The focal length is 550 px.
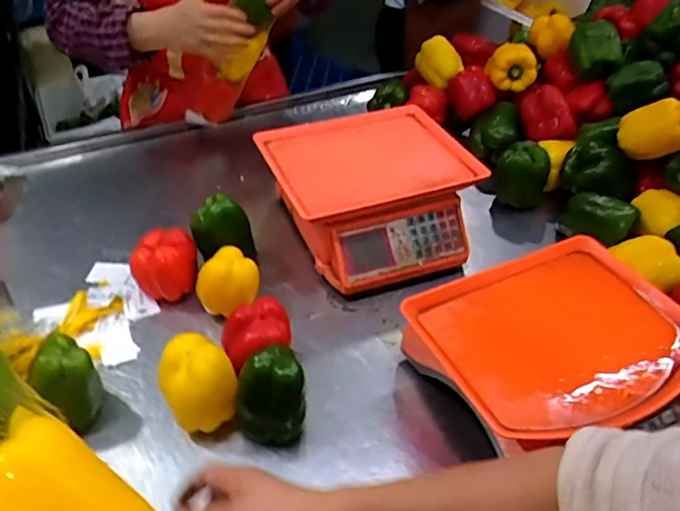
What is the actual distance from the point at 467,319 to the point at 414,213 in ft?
0.713

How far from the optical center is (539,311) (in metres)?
0.652

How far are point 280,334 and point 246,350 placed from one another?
43 mm

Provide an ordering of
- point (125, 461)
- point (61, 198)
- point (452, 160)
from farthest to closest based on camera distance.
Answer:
point (61, 198) → point (452, 160) → point (125, 461)

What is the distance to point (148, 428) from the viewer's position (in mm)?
637

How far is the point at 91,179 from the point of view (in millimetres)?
1022

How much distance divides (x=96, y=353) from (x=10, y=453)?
1.719 ft

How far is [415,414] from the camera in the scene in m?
0.658

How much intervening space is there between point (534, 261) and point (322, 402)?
0.307 metres

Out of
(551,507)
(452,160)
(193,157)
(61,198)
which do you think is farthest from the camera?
(193,157)

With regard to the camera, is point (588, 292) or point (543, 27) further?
point (543, 27)

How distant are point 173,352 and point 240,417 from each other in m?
0.102

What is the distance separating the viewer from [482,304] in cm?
63.7

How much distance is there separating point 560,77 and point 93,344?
35.00 inches

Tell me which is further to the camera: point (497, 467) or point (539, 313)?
point (539, 313)

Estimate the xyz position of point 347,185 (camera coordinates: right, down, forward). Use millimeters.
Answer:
(13, -119, 940)

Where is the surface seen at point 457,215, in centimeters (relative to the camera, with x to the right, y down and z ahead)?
(17.3, -5.9, 81.4)

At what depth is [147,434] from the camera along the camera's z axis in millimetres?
632

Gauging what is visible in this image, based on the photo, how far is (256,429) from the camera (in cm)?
60.8

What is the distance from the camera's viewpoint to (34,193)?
972 millimetres

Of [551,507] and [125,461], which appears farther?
[125,461]

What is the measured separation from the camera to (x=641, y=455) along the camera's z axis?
1.106 feet

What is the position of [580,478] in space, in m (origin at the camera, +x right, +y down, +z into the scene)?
(0.158, 0.146, 0.362)
